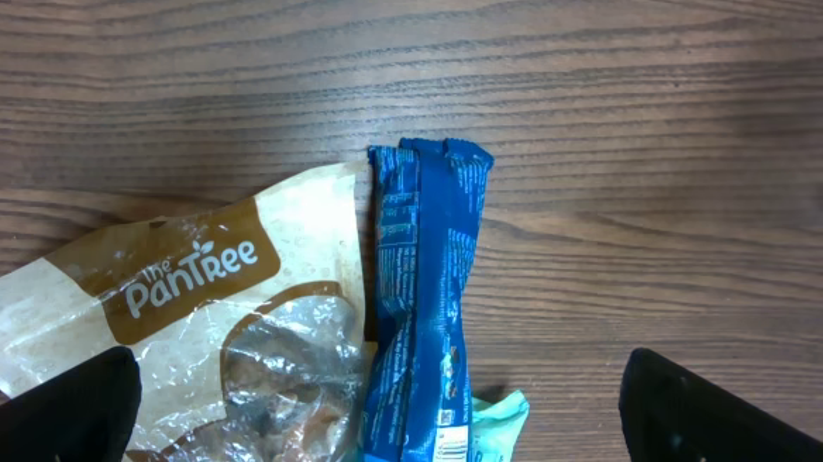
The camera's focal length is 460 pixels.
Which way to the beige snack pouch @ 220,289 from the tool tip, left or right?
left

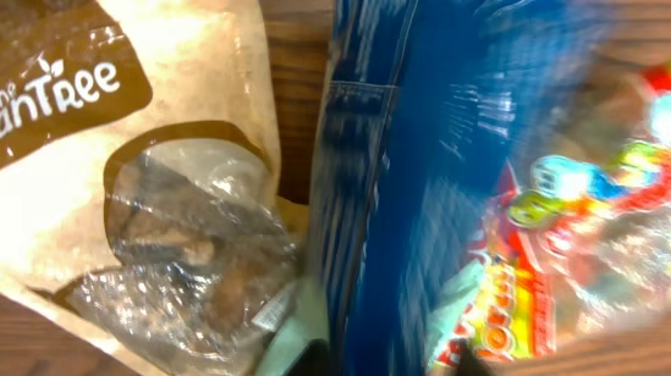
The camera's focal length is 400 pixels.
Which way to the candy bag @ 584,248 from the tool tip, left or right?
right

